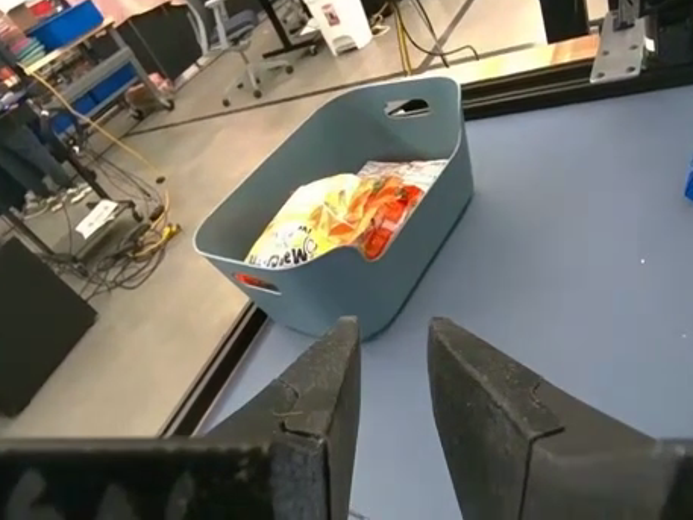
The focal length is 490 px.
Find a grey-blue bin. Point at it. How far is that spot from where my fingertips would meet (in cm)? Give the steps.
Where the fingertips would meet: at (395, 337), depth ≈ 11.0 cm
Grey-blue bin: at (357, 132), depth ≈ 58.5 cm
Forward = object depth − fingertip depth = 58.5 − 11.0 = 47.5 cm
Right of the fingertips ≈ -0.2 cm
Down from the fingertips ≈ -16.1 cm
Distance = √(forward² + right² + down²) = √(47.5² + (-0.2)² + (-16.1)²) = 50.2 cm
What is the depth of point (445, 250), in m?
0.48
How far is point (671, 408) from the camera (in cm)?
29.2
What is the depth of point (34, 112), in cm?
276.2
